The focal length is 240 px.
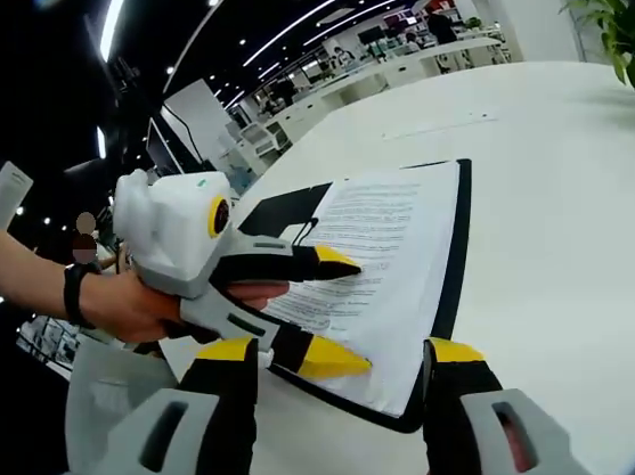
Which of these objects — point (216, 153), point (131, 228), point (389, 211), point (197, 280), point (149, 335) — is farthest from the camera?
point (216, 153)

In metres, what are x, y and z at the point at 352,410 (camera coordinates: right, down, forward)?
(0.024, 0.130, 0.145)

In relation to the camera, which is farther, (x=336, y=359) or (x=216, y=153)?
(x=216, y=153)

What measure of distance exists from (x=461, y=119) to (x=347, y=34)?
5976 mm

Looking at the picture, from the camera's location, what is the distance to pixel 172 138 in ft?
1.84

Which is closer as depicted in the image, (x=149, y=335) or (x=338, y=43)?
(x=149, y=335)

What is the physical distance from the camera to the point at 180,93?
362.8cm

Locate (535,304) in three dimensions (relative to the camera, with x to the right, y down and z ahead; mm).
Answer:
(157, 49, 117)

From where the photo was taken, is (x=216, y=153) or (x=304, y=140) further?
(x=216, y=153)

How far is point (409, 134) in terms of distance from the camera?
42.8cm

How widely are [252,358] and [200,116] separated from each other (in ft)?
16.46

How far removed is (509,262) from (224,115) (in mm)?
5185

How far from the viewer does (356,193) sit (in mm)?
351

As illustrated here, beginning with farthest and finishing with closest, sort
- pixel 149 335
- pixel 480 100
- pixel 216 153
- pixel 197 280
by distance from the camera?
pixel 216 153, pixel 480 100, pixel 149 335, pixel 197 280

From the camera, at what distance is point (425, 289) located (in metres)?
0.18

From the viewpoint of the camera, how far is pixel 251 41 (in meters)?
3.86

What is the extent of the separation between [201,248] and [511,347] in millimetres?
211

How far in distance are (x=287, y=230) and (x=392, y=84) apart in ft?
7.35

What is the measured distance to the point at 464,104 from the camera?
41.2cm

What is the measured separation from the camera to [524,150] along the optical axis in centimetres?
21.8

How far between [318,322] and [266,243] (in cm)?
8.7

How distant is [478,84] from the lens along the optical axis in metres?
0.47

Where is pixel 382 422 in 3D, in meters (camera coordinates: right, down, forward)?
(0.043, 0.129, 0.127)
